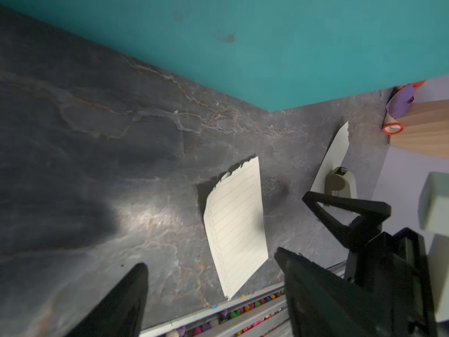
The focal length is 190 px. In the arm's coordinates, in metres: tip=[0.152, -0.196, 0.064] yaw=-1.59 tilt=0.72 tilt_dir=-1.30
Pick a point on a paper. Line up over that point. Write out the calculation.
Paper: at (234, 207)
Going straight down, the gripper lands at: (165, 227)
Offset right in the picture ~ 0.068 m
Offset up in the picture ~ -0.008 m (measured in the arm's xy plane; from this camera angle, the point appears above the landing spot)
Picture right, in the arm's axes = (cos(yaw), sin(yaw)) = (cos(-1.59), sin(-1.59)) = (-0.019, -1.000)
Picture up, in the arm's axes = (-sin(yaw), cos(yaw)) = (1.000, -0.019)
Move = offset right * picture right + offset up * picture up = 0.068 * (-0.019, -1.000) + (-0.008) * (1.000, -0.019) = (-0.009, -0.068) m
Goal = tip + move = (0.152, -0.196) + (-0.009, -0.068) = (0.143, -0.264) m
Distance to move = sqrt((-0.009)**2 + (-0.068)**2) = 0.069 m
Lined up to begin with (within 0.02 m)? 0.069 >= 0.02, so no
